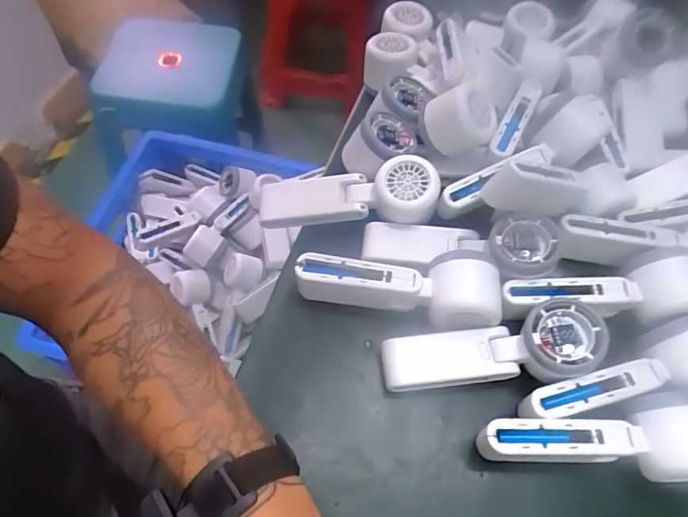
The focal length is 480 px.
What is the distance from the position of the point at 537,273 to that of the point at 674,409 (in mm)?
130

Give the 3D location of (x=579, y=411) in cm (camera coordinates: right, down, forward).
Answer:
(16.8, 10.9, 34.3)

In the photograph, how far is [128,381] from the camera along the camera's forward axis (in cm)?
30.8

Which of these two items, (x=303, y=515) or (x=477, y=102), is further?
(x=477, y=102)

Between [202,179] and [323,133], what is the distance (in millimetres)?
553

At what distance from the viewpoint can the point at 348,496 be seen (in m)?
0.34

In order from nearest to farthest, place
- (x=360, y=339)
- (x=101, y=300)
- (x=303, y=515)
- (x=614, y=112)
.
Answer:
(x=303, y=515) < (x=101, y=300) < (x=360, y=339) < (x=614, y=112)

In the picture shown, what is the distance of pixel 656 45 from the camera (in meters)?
0.49

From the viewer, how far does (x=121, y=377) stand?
0.31m

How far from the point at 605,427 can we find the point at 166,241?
711 millimetres

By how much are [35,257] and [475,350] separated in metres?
0.31

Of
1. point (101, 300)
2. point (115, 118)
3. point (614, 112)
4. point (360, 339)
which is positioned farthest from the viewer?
point (115, 118)

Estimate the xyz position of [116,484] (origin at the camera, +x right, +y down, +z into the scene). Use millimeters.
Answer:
(-215, 213, 453)

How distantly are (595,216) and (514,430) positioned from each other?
207mm

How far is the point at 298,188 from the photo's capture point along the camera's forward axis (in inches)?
17.70

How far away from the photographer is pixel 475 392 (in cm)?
38.6

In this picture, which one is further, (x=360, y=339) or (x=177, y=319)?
(x=360, y=339)

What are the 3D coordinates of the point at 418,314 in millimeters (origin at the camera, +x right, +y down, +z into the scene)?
(63, 47, 400)

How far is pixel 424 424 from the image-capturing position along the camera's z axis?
37.2cm

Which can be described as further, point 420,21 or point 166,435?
point 420,21

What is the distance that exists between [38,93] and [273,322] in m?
1.22

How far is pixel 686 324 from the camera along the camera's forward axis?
361 mm

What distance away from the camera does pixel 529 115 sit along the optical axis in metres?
0.45
